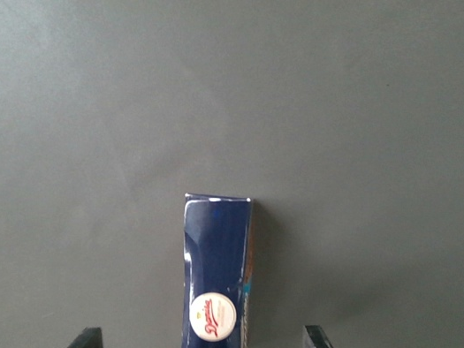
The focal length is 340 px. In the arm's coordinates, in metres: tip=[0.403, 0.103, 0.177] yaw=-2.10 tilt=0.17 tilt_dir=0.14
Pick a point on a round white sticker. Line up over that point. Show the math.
Round white sticker: pixel (211, 311)
Going straight down, the gripper lands at: (211, 303)
Gap right in the picture ≈ 0.001 m
Gap up in the picture ≈ -0.005 m
Picture right, in the arm's axes = (cos(yaw), sin(yaw)) = (cos(-2.10), sin(-2.10)) = (-0.505, -0.863)
Picture up, in the arm's axes = (-sin(yaw), cos(yaw)) = (0.863, -0.505)
Move = gap right × picture right + gap up × picture up = 0.001 × (-0.505, -0.863) + (-0.005) × (0.863, -0.505) = (-0.005, 0.002) m
New position = tip + move = (0.403, 0.103) + (-0.005, 0.002) = (0.398, 0.105) m
Distance to move = √((-0.005)² + 0.002²) = 0.005 m
Lined up already (within 0.02 m)? 0.005 < 0.02, so yes
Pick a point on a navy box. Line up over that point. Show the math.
Navy box: pixel (217, 223)
Going straight down, the gripper lands at: (211, 303)
Gap right in the picture ≈ 0.005 m
Gap up in the picture ≈ 0.047 m
Picture right, in the arm's axes = (cos(yaw), sin(yaw)) = (cos(-2.10), sin(-2.10)) = (-0.505, -0.863)
Picture up, in the arm's axes = (-sin(yaw), cos(yaw)) = (0.863, -0.505)
Move = gap right × picture right + gap up × picture up = 0.005 × (-0.505, -0.863) + 0.047 × (0.863, -0.505) = (0.038, -0.028) m
New position = tip + move = (0.403, 0.103) + (0.038, -0.028) = (0.441, 0.075) m
Distance to move = √(0.038² + (-0.028)²) = 0.047 m
Lined up already (within 0.02 m)? 0.047 ≥ 0.02, so no
